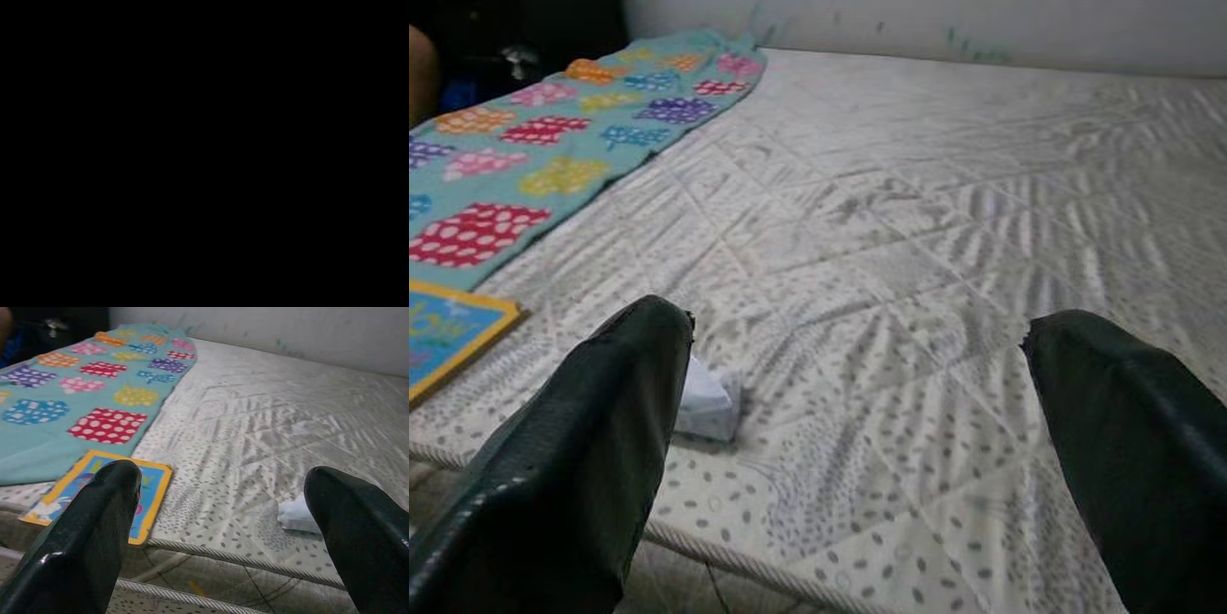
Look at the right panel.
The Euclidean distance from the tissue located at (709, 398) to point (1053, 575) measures 24.7 cm.
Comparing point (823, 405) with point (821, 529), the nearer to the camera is point (821, 529).
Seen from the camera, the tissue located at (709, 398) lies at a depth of 37.5 cm.
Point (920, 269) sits 57.8 cm from the camera.
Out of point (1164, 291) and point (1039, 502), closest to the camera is point (1039, 502).
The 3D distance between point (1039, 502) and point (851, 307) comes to 24.2 cm.
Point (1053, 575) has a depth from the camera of 31.6 cm.
